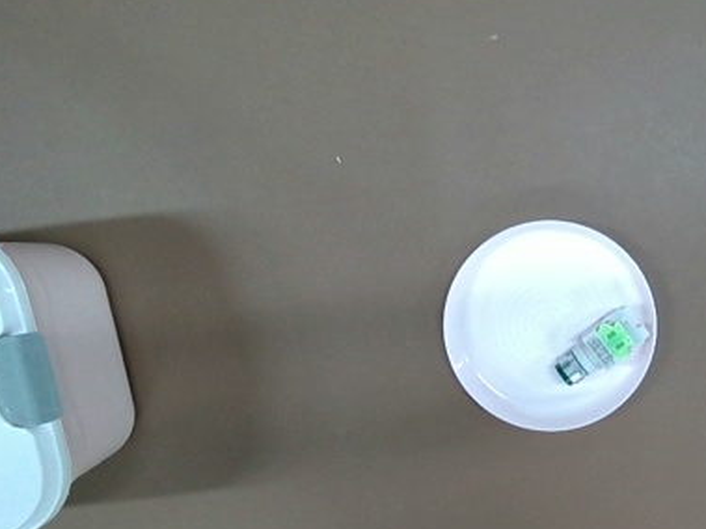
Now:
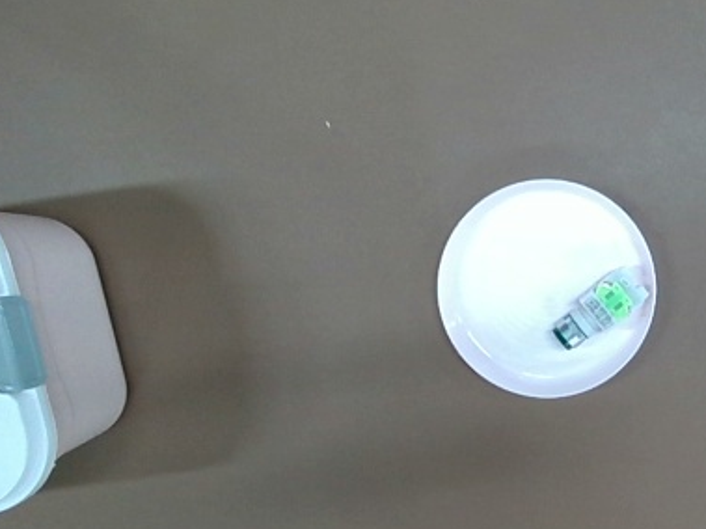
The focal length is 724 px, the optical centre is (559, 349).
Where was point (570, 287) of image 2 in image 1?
[572, 325]
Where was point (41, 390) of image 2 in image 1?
[57, 423]
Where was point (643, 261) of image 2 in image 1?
[644, 301]
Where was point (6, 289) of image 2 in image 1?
[24, 326]
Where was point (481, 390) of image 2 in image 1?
[486, 422]
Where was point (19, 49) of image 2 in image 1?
[32, 77]
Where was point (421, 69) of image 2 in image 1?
[432, 108]
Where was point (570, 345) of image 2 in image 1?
[572, 381]
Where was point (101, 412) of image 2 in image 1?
[111, 436]
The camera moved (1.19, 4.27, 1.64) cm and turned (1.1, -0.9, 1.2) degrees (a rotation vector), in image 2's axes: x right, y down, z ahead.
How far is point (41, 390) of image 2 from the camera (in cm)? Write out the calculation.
Same point in image 1: (57, 423)
Lens distortion: small
Without the rotation = (57, 423) rotated by (-1.1, 0.9, -1.2) degrees = (74, 447)
Shift in y = 447 - 390 = 57 px
Pixels from centre = 447 - 349 = 98 px
Depth = (focal length · move down - pixels from centre · move ahead) / shift = (724 · 4.27 - 98 · 1.64) / 57 = (3091.48 - 160.72) / 57 = 2930.76 / 57 = 51.4 cm
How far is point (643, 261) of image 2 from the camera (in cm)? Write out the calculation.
Same point in image 1: (644, 301)
Lens distortion: small
Without the rotation = (644, 301) rotated by (-1.1, 0.9, -1.2) degrees = (655, 313)
Shift in y = 313 - 261 = 52 px
Pixels from centre = 313 - 349 = -36 px
Depth = (focal length · move down - pixels from centre · move ahead) / shift = (724 · 4.27 - (-36) · 1.64) / 52 = (3091.48 - (-59.04)) / 52 = 3150.52 / 52 = 60.6 cm
